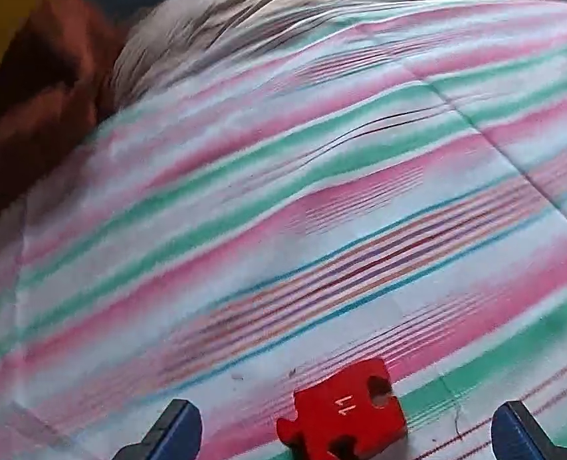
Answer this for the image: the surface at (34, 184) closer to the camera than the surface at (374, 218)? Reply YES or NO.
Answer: NO
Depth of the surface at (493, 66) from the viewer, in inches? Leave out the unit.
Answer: 10.7
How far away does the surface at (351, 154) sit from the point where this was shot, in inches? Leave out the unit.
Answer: 9.5
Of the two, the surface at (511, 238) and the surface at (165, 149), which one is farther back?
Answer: surface at (165, 149)
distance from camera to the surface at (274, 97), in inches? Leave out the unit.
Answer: 11.9
